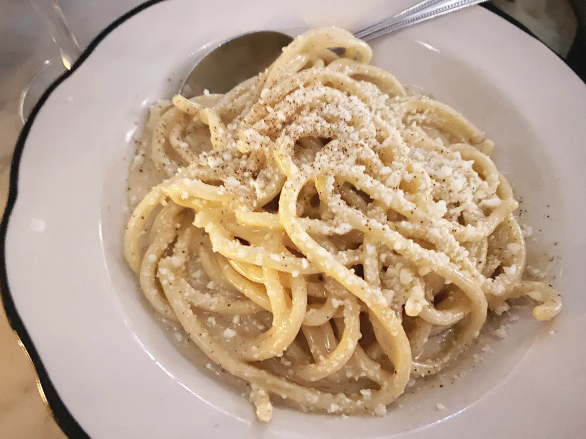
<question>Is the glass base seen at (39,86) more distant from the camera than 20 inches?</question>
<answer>No.</answer>
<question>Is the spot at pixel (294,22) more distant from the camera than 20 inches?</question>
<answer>No.</answer>
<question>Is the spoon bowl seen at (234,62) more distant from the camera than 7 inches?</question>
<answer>Yes.</answer>
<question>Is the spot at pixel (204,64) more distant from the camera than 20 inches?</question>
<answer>No.</answer>
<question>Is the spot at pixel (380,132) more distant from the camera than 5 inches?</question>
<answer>Yes.</answer>
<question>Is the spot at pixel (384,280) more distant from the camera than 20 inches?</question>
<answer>No.</answer>
